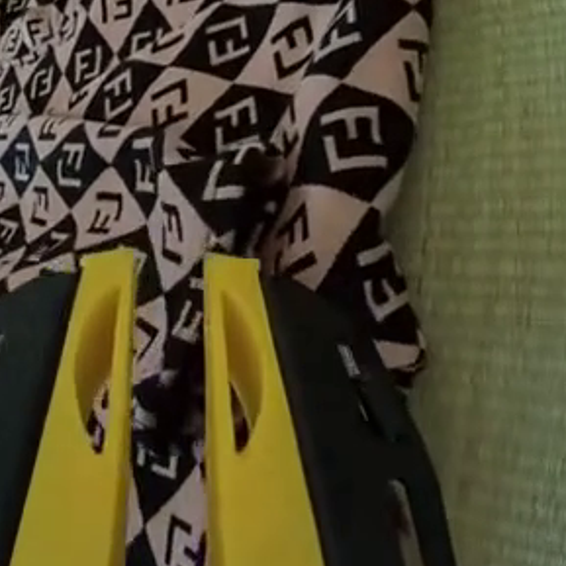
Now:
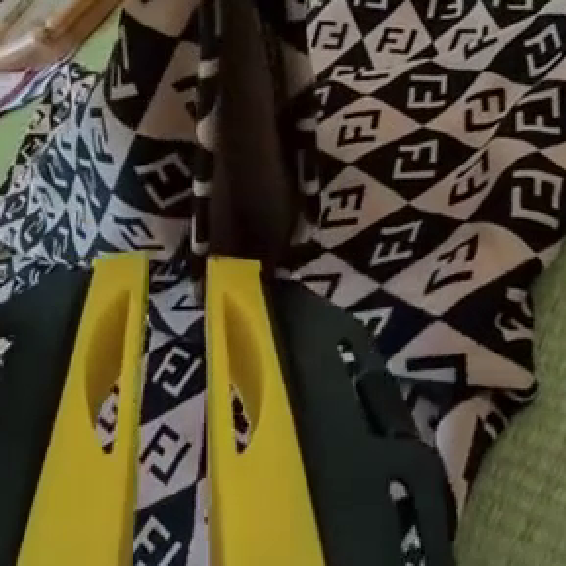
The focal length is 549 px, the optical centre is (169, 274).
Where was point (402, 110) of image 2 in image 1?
[208, 71]
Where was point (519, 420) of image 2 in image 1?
[420, 384]
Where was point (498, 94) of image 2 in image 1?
[303, 25]
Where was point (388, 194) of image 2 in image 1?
[219, 173]
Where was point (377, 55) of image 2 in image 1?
[169, 11]
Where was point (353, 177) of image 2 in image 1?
[178, 165]
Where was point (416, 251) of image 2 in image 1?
[258, 235]
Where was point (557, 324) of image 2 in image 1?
[430, 264]
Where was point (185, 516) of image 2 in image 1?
[144, 563]
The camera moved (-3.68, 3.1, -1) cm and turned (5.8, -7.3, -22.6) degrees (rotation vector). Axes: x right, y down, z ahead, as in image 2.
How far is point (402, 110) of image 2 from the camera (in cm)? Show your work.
Same point in image 1: (208, 71)
Lens distortion: too large to triangulate
Estimated depth: about 23.7 cm
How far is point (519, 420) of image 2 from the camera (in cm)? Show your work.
Same point in image 1: (420, 384)
Lens distortion: too large to triangulate
Estimated depth: about 14.7 cm
